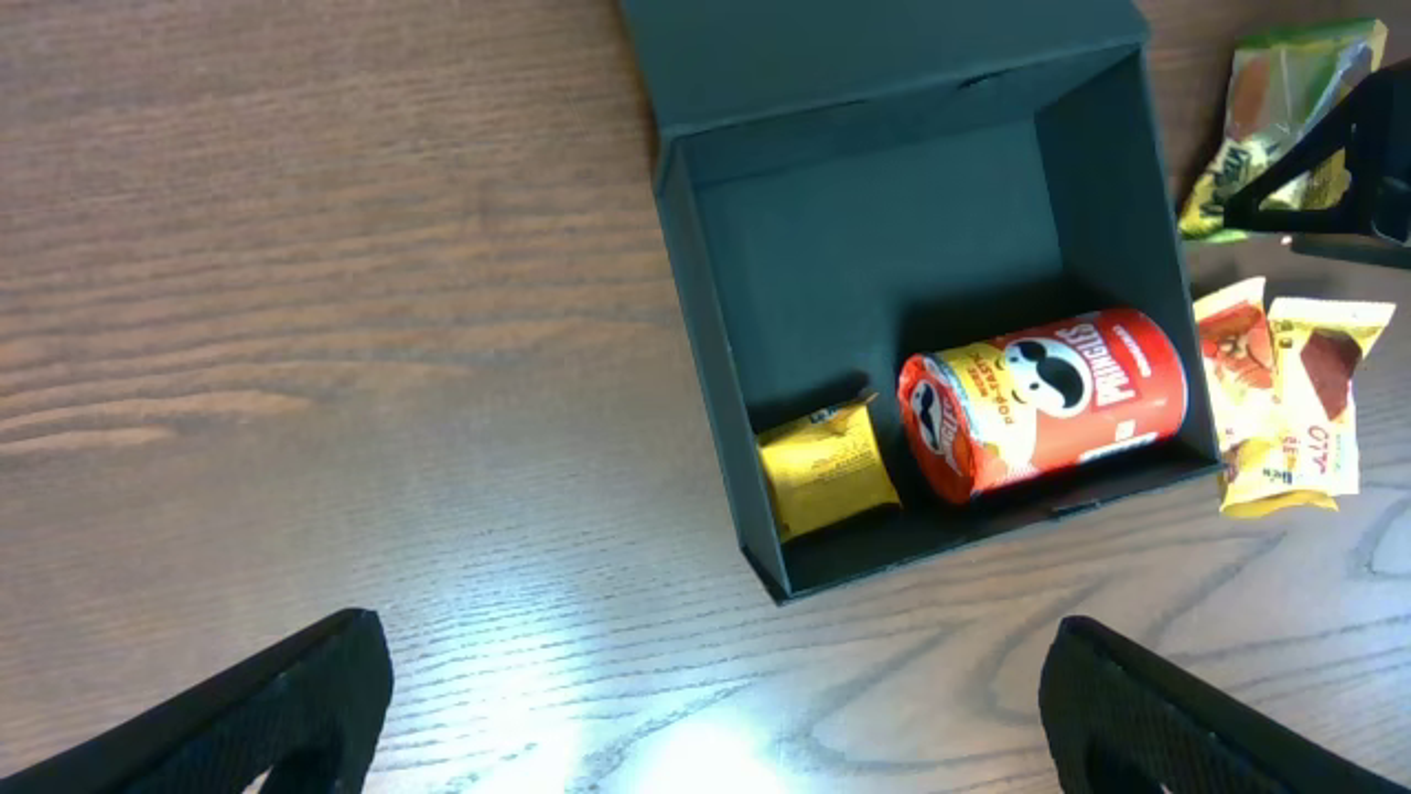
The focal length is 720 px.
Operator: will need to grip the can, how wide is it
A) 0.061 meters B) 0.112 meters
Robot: A)
